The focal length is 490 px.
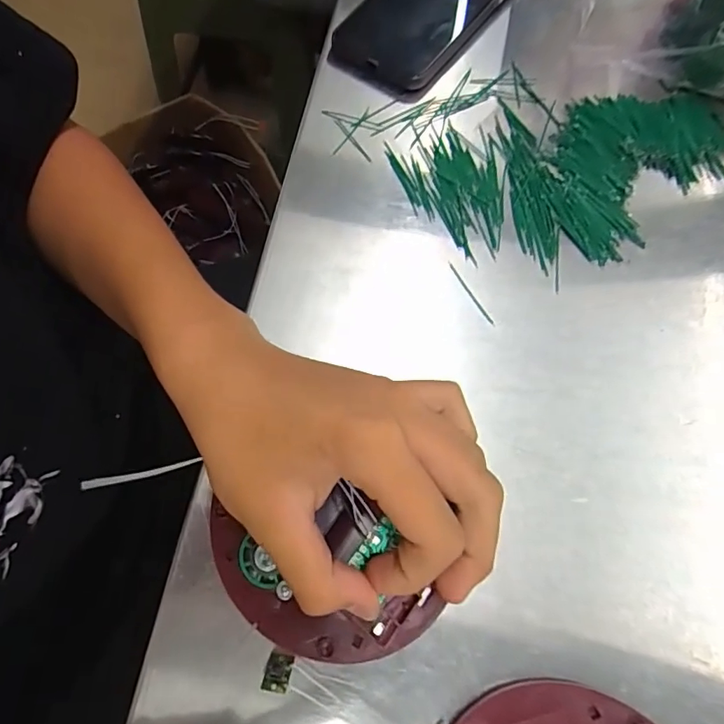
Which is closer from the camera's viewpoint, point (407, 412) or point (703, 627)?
point (407, 412)

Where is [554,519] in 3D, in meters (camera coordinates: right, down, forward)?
(0.090, 0.077, 0.267)

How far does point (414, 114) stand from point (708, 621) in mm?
319

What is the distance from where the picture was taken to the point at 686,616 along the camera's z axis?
258mm

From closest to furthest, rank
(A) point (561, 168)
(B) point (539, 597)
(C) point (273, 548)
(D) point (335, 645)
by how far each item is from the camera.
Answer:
(C) point (273, 548), (D) point (335, 645), (B) point (539, 597), (A) point (561, 168)

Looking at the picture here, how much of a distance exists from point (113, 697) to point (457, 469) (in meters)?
0.311

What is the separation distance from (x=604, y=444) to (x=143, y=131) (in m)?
0.816

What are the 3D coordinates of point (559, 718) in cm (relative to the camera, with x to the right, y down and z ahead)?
(8.0, 15.1, 23.6)

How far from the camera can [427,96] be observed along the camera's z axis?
34.2cm

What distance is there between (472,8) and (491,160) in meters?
0.122

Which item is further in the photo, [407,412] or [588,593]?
[588,593]

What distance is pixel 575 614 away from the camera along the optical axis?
0.837ft

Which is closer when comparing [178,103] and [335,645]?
[335,645]

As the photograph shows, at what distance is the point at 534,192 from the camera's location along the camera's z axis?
1.062 feet

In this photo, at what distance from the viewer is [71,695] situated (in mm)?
316

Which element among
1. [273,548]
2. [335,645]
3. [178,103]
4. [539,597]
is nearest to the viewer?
[273,548]

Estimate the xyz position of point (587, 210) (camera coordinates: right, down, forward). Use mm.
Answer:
(129, -92, 320)

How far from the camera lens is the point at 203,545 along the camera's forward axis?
0.357 meters

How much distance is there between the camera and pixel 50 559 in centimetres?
28.9

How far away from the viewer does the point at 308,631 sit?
23.4 cm

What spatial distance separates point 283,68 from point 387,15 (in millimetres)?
699

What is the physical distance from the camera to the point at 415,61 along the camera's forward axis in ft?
1.101

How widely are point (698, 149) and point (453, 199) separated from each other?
15.4cm
